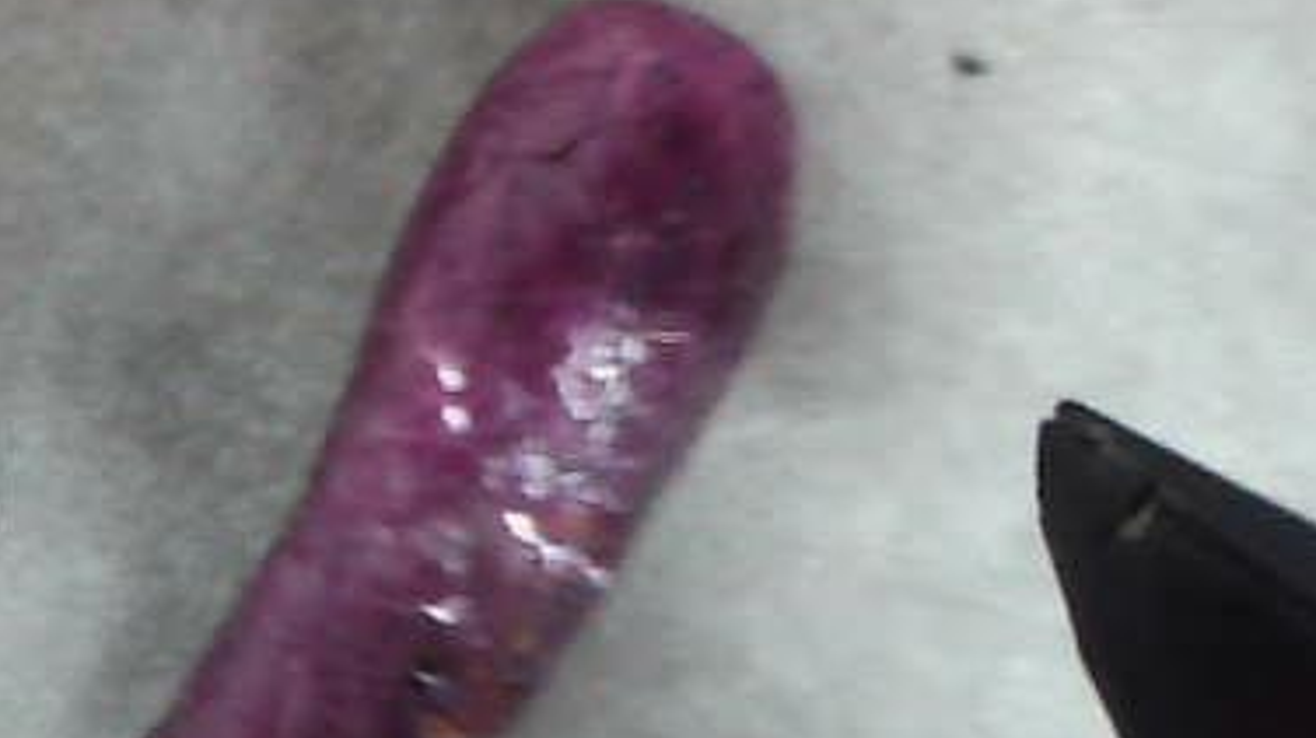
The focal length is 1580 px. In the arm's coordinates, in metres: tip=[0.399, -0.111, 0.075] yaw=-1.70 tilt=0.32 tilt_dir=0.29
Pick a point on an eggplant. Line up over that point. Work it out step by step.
Eggplant: pixel (495, 494)
Going straight down, the gripper lands at: (557, 391)
Offset right in the picture ≈ -0.006 m
Offset up in the picture ≈ -0.010 m
Picture right, in the arm's axes = (cos(yaw), sin(yaw)) = (cos(-1.70), sin(-1.70)) = (-0.129, -0.992)
Picture up, in the arm's axes = (-sin(yaw), cos(yaw)) = (0.992, -0.129)
Move = offset right × picture right + offset up × picture up = -0.006 × (-0.129, -0.992) + (-0.010) × (0.992, -0.129) = (-0.009, 0.007) m
Target = tip + move = (0.399, -0.111) + (-0.009, 0.007) = (0.390, -0.104) m
Length of the move = √((-0.009)² + 0.007²) = 0.011 m
Lined up already (within 0.02 m)? 0.011 < 0.02, so yes
